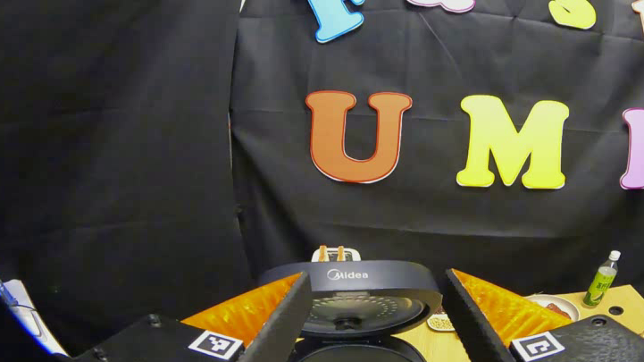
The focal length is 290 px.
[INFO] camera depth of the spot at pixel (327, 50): 81.5 centimeters
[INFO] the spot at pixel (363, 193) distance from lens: 85.2 centimeters
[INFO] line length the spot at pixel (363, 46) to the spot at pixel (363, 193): 51.4 centimeters
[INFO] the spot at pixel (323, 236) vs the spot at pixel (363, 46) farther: the spot at pixel (323, 236)
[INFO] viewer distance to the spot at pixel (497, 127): 66.0 centimeters
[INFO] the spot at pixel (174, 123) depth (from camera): 74.5 centimeters
